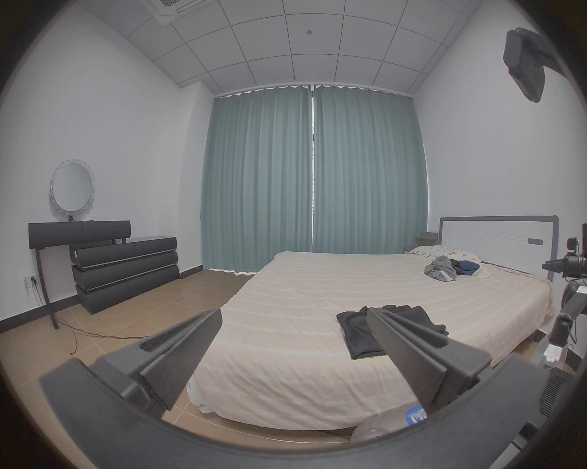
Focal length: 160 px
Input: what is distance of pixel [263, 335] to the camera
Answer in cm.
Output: Roughly 39.0 centimetres
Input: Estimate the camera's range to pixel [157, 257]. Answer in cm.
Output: Roughly 147.0 centimetres
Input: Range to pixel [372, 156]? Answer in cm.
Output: Roughly 188.9 centimetres
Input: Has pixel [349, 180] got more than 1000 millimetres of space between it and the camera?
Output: Yes
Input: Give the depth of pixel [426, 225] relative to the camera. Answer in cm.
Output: Roughly 188.8 centimetres
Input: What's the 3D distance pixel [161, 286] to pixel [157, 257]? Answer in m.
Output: Roughly 0.340 metres
